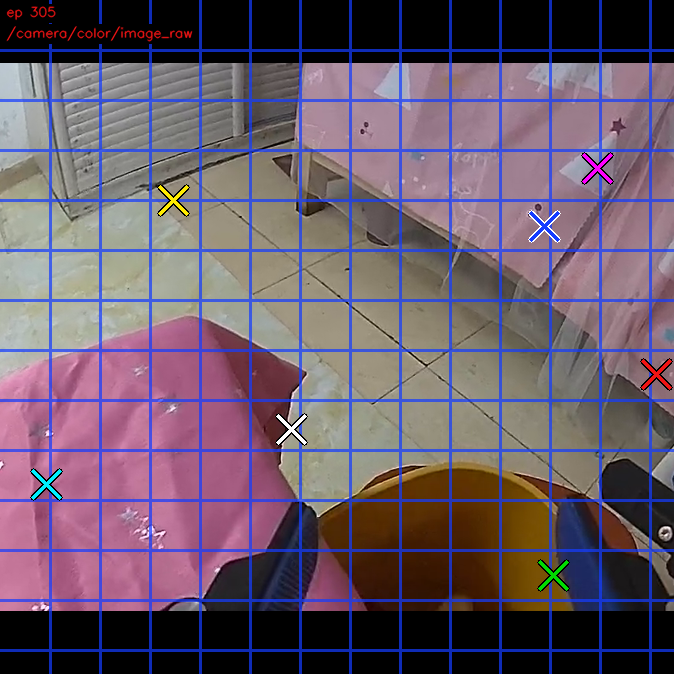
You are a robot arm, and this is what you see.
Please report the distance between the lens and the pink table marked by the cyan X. 22.0 cm
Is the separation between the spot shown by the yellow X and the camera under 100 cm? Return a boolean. False
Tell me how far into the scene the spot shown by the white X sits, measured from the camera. 115.8 cm
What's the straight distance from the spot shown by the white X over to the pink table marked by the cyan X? 94.9 cm
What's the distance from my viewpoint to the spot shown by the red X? 94.5 cm
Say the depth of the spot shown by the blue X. 107.4 cm
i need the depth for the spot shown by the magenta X 94.8 cm
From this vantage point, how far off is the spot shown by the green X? 34.1 cm
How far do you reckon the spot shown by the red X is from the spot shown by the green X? 79.2 cm
